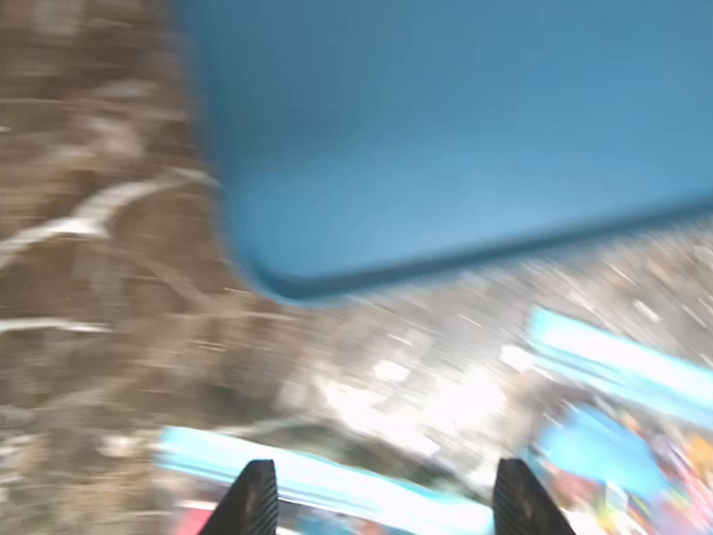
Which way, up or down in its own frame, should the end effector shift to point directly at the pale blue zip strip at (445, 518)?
Down
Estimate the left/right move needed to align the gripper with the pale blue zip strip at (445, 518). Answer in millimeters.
32 mm to the right
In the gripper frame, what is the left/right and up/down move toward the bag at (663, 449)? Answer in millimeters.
144 mm to the right and 109 mm down
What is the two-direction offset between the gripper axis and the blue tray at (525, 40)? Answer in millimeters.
62 mm to the right and 69 mm up
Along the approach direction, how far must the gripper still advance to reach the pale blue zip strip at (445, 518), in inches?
About 3.2 in
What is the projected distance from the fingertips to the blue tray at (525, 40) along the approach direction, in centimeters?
About 14.6 cm
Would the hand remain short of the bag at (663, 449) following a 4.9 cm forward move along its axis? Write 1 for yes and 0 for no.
1
